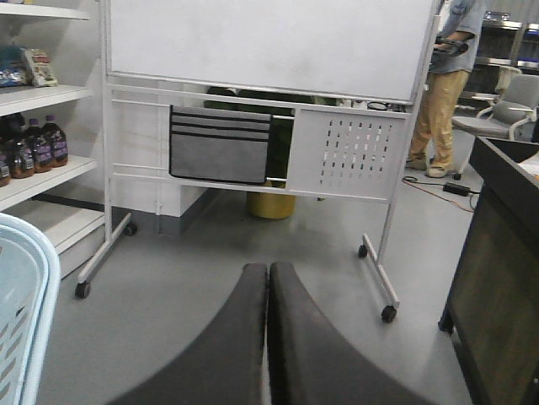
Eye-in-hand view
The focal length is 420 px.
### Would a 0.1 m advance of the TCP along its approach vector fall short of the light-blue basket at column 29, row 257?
yes

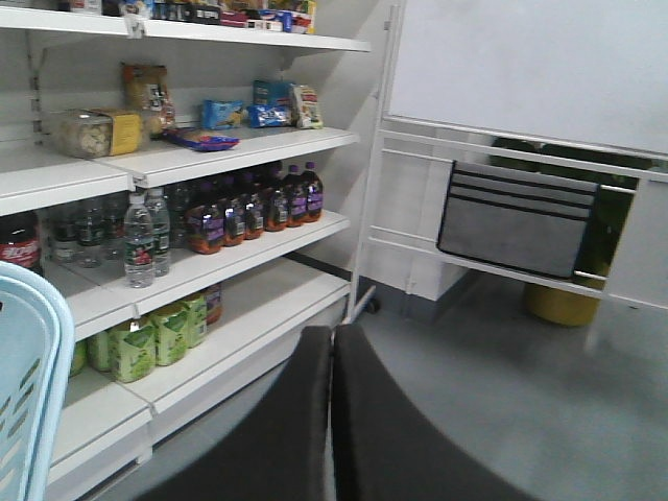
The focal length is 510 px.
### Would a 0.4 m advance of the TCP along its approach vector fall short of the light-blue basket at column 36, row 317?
no

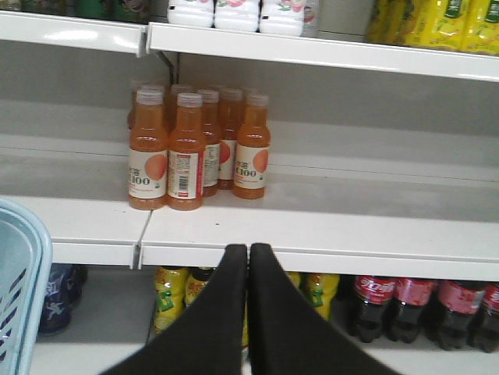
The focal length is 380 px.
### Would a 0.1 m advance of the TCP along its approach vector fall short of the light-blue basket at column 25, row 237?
yes

